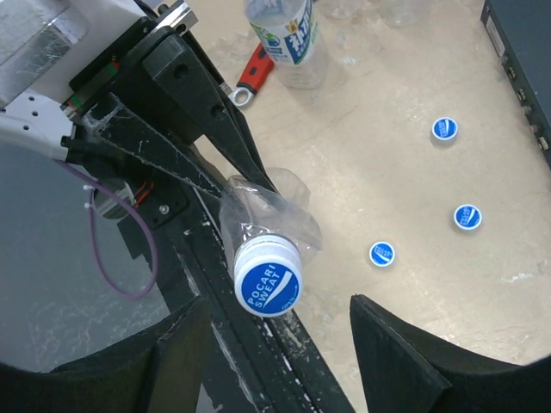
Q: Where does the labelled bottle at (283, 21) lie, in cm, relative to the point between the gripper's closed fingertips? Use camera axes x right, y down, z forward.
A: -0.1, -23.7, 24.7
